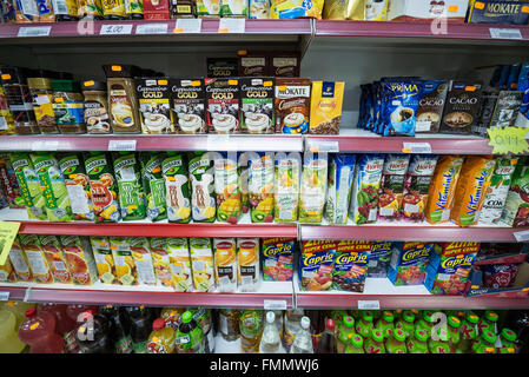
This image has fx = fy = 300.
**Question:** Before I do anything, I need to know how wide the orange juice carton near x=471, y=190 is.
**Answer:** 9.9cm.

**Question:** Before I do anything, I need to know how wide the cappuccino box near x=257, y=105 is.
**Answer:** 9.7cm.

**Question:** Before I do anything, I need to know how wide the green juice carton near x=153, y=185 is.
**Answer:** 6.8cm.

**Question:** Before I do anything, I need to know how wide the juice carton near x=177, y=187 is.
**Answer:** 7.9cm.

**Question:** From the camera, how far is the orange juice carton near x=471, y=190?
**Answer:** 98.3cm.

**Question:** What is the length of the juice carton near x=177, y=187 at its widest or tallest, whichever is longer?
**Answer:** 23.3cm.

